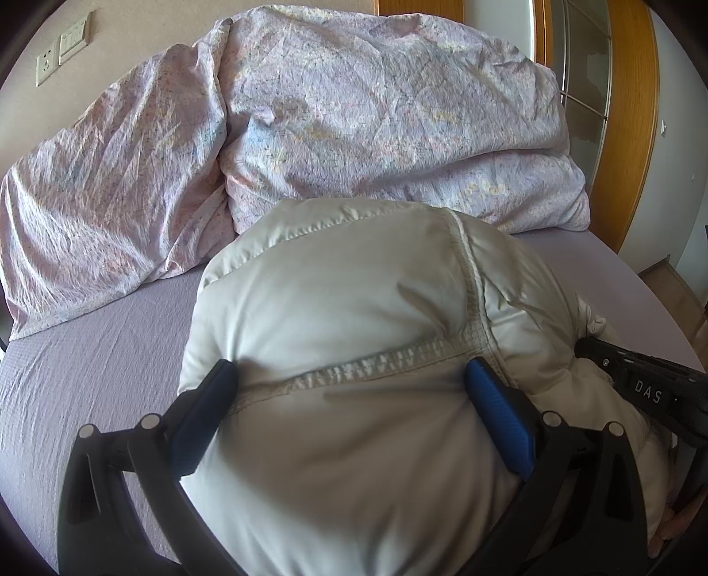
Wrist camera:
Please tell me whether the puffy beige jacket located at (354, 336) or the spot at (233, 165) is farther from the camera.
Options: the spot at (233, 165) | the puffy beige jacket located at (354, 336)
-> the spot at (233, 165)
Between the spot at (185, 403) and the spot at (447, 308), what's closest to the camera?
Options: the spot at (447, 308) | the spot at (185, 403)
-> the spot at (185, 403)
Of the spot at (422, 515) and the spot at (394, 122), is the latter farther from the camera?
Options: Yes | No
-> Yes
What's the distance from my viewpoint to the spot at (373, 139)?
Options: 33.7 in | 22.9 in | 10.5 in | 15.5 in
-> 10.5 in
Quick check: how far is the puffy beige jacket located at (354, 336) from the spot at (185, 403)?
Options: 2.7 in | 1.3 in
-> 2.7 in
